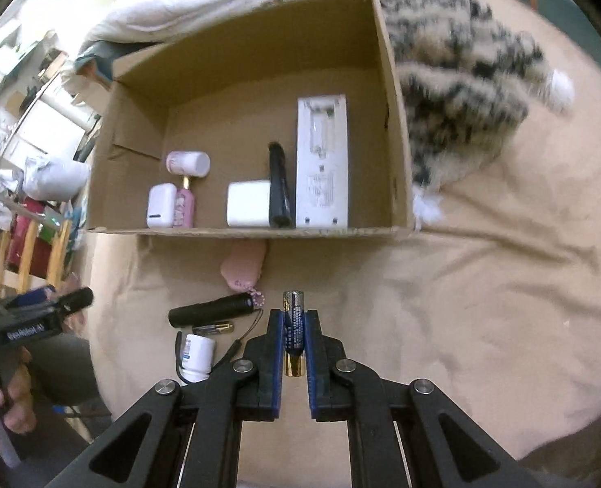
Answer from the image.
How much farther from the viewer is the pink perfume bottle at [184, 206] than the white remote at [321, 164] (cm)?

4.9

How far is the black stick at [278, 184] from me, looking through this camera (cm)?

20.5

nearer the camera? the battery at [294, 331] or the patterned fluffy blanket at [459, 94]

battery

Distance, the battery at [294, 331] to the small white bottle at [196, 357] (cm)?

12.8

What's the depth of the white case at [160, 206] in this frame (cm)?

25.5

